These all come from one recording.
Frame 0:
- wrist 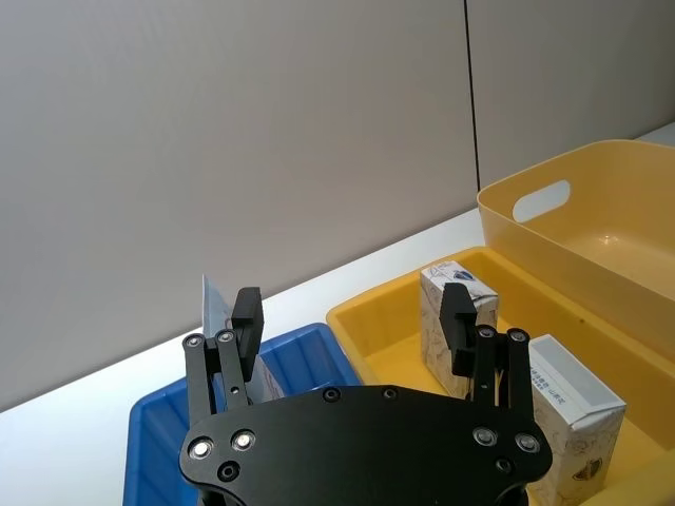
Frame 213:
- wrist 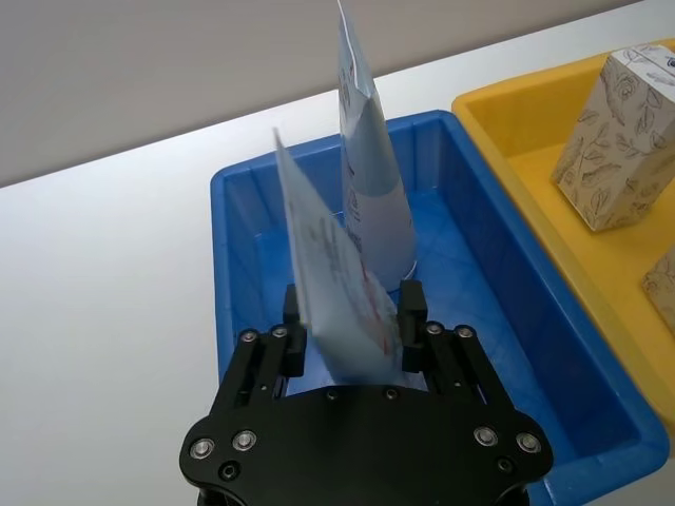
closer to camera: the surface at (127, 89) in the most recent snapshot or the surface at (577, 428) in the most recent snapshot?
The surface at (577, 428) in the most recent snapshot is closer.
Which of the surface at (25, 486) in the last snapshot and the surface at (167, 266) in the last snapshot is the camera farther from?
The surface at (167, 266) in the last snapshot is further.
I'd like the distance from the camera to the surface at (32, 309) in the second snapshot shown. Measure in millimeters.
Around 334 millimetres.
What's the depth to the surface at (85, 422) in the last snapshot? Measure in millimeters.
I'd estimate 276 millimetres.
